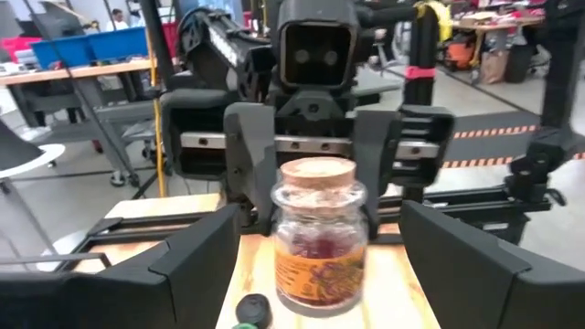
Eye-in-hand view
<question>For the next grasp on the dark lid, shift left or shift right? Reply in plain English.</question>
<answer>I'm going with left.</answer>
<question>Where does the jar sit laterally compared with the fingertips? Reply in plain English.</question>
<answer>It comes to 0.2 centimeters to the left.</answer>
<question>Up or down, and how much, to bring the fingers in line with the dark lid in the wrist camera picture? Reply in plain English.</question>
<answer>About 23.6 centimeters down.</answer>
